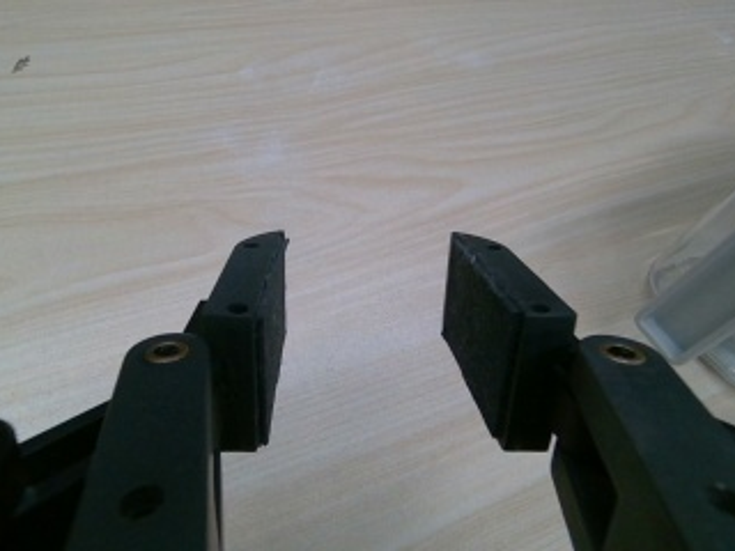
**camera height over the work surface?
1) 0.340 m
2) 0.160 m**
2

